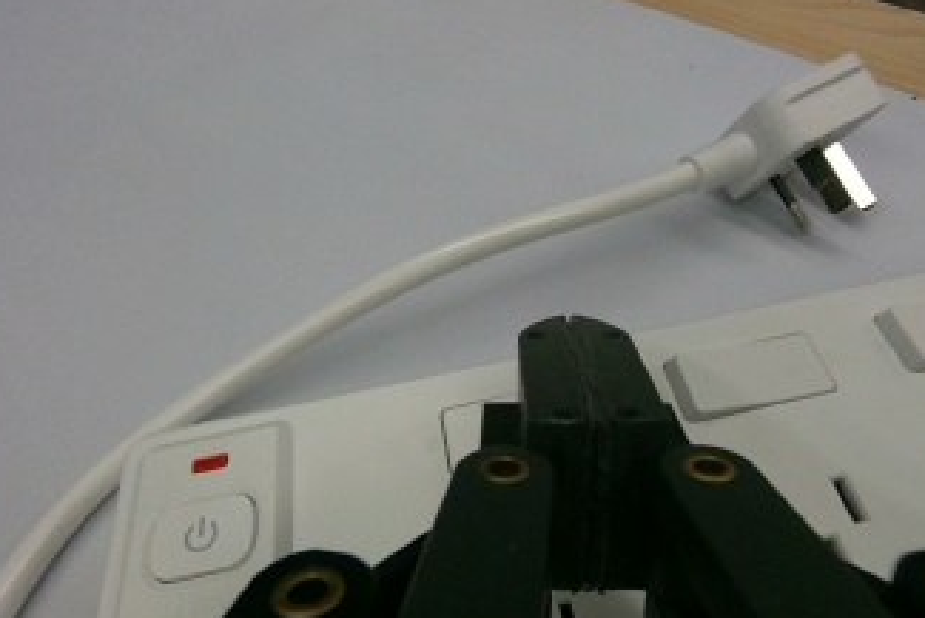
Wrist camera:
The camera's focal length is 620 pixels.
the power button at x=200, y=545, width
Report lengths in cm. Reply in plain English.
Edge to edge, the power button at x=200, y=545 spans 1.8 cm.
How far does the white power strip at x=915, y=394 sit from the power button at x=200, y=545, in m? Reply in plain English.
Straight-line distance, the power button at x=200, y=545 to the white power strip at x=915, y=394: 0.130 m.
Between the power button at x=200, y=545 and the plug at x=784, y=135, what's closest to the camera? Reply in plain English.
Weighing the power button at x=200, y=545 against the plug at x=784, y=135 for camera distance, the nearer is the power button.
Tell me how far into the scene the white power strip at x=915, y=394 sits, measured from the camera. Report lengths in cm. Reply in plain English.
Seen from the camera, the white power strip at x=915, y=394 lies at a depth of 11.4 cm.
